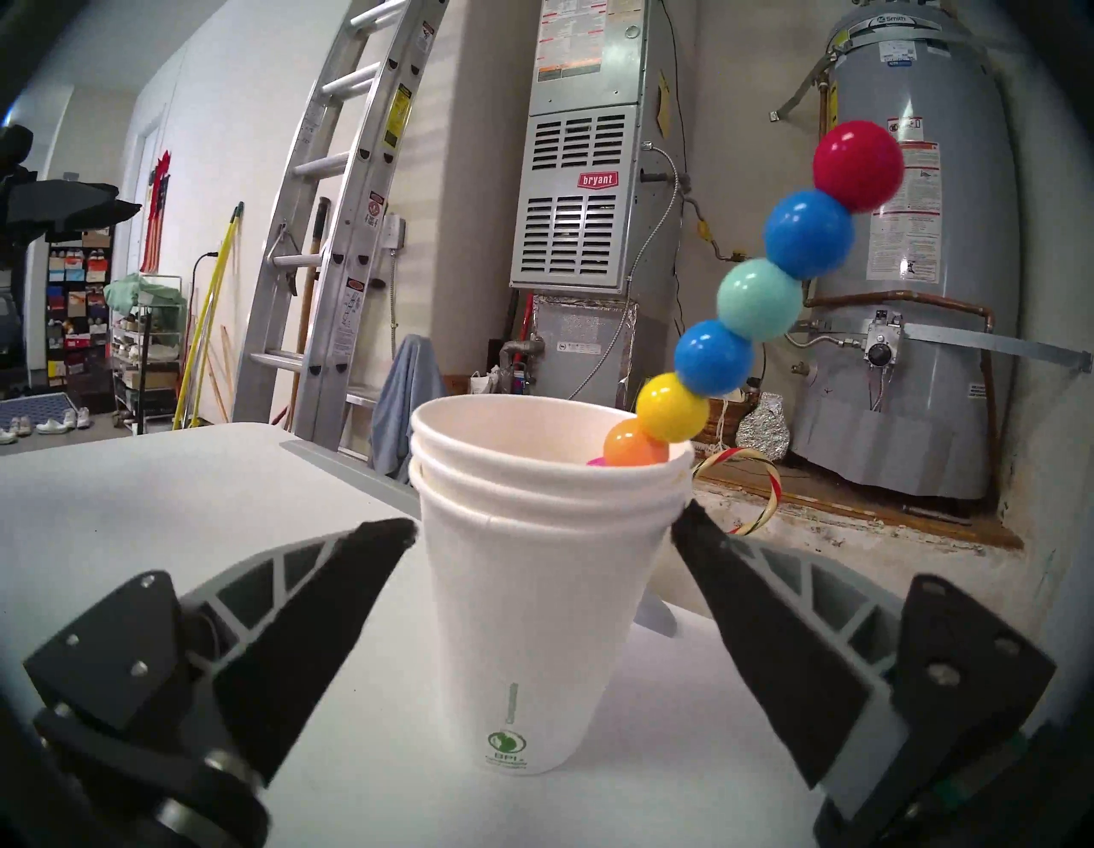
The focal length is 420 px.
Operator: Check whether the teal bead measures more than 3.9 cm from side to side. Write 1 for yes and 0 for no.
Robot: 0
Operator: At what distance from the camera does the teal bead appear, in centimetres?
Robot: ~7.7 cm
